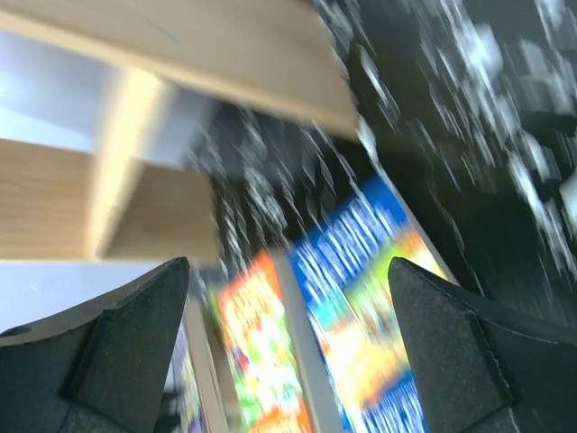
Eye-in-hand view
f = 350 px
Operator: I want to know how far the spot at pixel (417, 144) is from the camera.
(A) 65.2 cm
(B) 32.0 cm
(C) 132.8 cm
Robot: (B)
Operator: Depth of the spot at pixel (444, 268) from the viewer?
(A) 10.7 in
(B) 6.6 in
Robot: (A)
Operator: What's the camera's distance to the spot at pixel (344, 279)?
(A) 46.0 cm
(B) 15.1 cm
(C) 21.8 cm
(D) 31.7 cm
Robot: (D)
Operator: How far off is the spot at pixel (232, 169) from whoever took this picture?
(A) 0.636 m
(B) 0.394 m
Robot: (A)
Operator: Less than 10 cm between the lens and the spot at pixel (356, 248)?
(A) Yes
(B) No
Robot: (B)
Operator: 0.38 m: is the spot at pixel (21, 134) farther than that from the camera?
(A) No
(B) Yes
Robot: (B)
